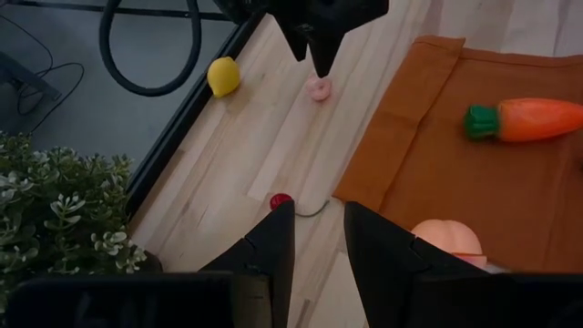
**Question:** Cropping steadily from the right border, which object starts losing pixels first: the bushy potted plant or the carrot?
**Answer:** The carrot.

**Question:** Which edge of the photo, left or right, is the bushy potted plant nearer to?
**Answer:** Left.

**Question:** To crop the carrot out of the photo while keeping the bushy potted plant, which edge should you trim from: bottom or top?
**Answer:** Top.

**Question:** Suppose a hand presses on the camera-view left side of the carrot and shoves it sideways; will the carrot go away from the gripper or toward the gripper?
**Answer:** Away from the gripper.

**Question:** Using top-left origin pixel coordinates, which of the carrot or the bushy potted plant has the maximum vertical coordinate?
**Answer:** The bushy potted plant.

